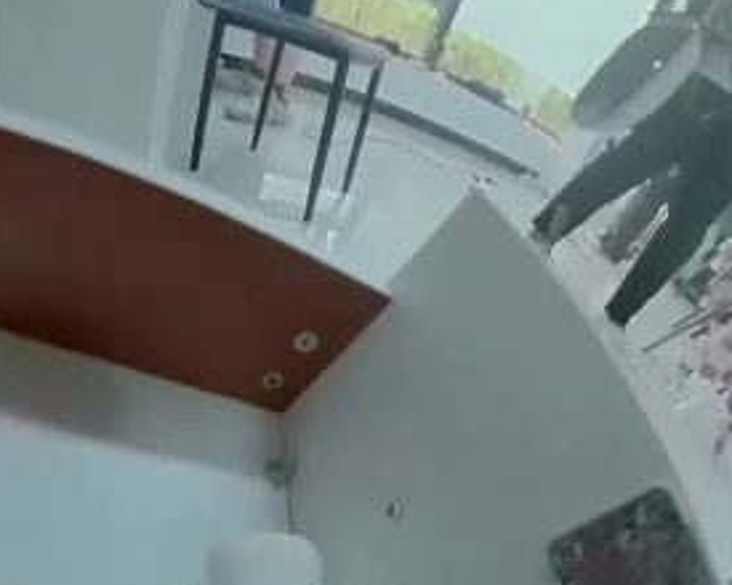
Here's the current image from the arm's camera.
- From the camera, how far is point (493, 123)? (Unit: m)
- 3.21 m, roughly.
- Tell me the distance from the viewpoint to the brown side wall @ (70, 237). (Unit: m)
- Maybe 0.13 m.
